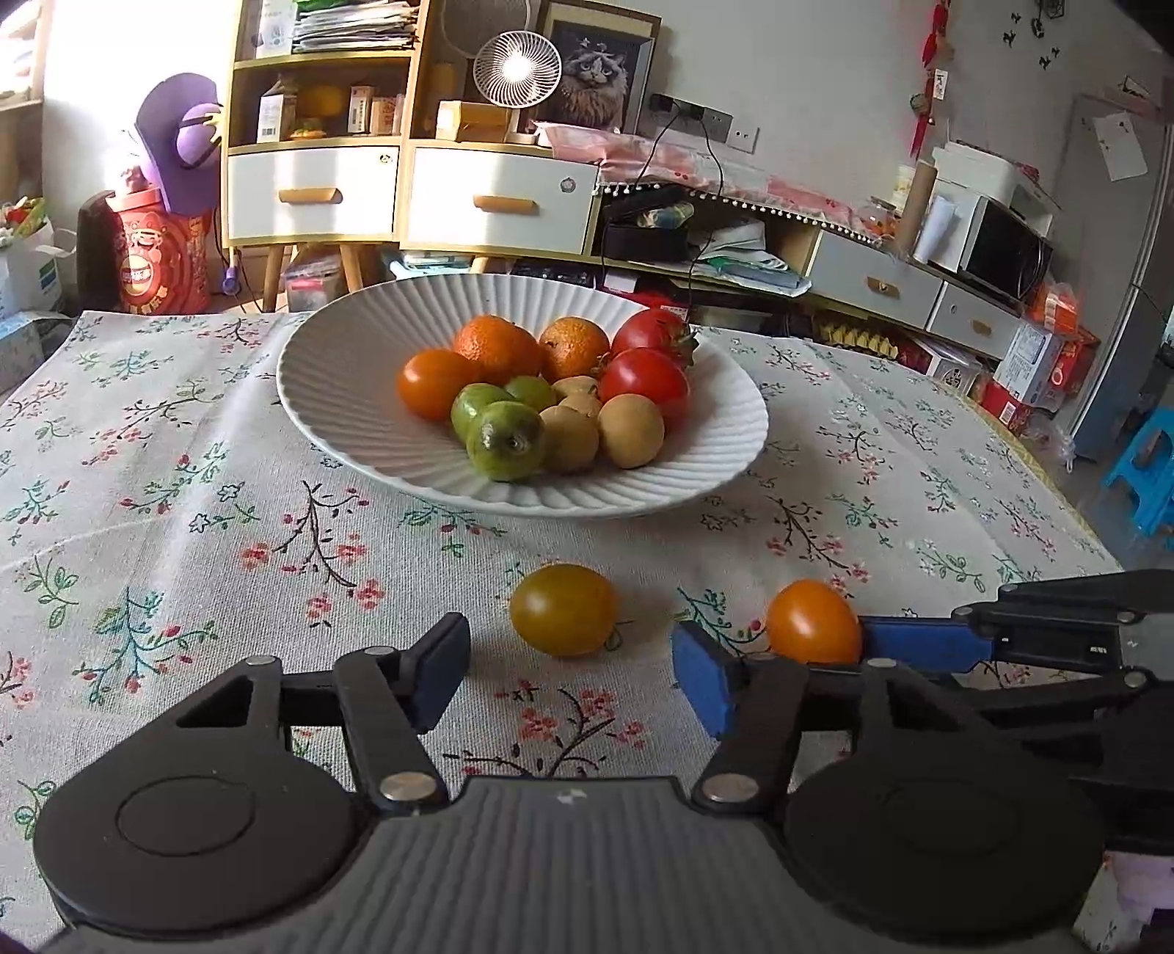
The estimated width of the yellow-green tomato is three centimetres.
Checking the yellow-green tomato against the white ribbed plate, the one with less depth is the yellow-green tomato.
